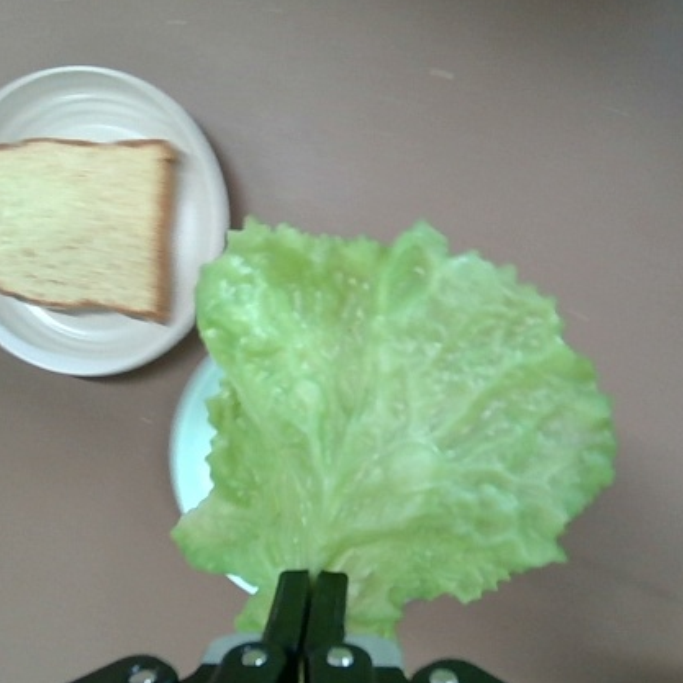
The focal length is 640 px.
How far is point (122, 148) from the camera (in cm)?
40.3
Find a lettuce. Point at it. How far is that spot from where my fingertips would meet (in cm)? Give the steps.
Where the fingertips would meet: at (316, 611), depth ~ 16.4 cm
Lettuce: at (395, 426), depth ~ 14.8 cm
Forward = object depth - fingertip depth = 14.8 - 16.4 = -1.6 cm
Right of the fingertips ~ 2.0 cm
Down from the fingertips ~ -4.9 cm
Total distance = sqrt(forward**2 + right**2 + down**2) = sqrt((-1.6)**2 + 2.0**2 + (-4.9)**2) = 5.5 cm
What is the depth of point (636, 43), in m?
0.383
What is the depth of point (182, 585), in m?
0.453
